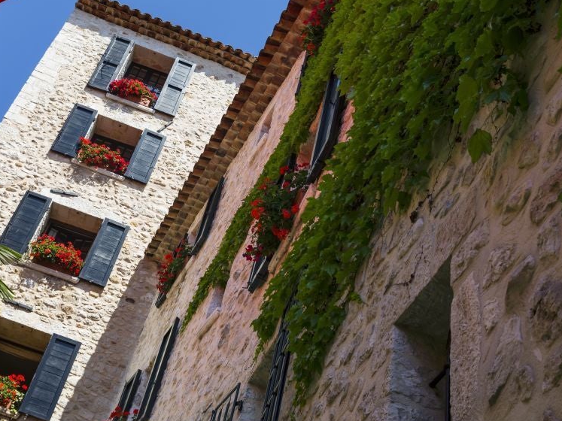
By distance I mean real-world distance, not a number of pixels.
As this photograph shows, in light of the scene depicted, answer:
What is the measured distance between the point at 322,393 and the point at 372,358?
58 centimetres

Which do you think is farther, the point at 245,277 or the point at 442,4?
the point at 245,277

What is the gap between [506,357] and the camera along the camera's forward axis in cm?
225

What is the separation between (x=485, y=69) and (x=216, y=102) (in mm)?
14986

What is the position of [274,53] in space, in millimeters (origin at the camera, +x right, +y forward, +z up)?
(-95, 10269, 2187)

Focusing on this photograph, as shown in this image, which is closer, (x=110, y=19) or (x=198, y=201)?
(x=198, y=201)

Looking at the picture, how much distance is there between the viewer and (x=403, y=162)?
3.61 meters

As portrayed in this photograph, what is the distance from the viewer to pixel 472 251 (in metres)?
2.72

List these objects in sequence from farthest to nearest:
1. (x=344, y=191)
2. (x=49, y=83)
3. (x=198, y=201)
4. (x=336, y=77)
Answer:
(x=49, y=83) > (x=198, y=201) > (x=336, y=77) > (x=344, y=191)

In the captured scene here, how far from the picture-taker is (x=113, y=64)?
1690cm

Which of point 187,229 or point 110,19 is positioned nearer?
point 187,229

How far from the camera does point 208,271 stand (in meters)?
8.78

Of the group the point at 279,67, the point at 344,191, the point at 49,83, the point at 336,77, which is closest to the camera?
the point at 344,191

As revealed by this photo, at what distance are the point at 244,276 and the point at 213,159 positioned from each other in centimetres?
455

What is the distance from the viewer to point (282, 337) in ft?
15.8

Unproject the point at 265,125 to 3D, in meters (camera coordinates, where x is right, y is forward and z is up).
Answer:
(-0.21, 10.34, 1.19)

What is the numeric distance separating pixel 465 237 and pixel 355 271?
113cm

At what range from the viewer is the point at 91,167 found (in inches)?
587

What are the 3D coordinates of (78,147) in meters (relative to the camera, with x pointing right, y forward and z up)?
(-4.18, 15.09, 1.30)

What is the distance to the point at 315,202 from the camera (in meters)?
4.78

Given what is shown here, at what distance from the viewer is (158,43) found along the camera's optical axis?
17.8 meters

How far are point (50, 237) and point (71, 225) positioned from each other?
3.59ft

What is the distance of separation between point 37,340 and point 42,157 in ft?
12.7
